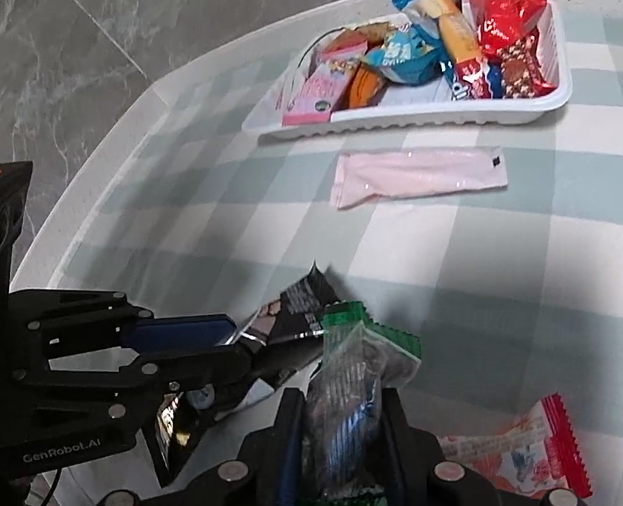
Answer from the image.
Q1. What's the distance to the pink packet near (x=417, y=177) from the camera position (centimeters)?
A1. 21.0 cm

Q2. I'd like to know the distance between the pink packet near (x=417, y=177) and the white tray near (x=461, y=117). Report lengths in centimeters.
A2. 6.5 cm

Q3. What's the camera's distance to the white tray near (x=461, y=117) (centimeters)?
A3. 22.9 cm

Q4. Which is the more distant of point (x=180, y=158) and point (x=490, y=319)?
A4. Point (x=180, y=158)

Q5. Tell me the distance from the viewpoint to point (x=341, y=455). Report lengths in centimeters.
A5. 8.8 cm

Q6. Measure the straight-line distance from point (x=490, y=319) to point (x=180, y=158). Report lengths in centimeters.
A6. 41.5 cm

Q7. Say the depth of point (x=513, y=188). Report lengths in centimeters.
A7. 19.1 cm

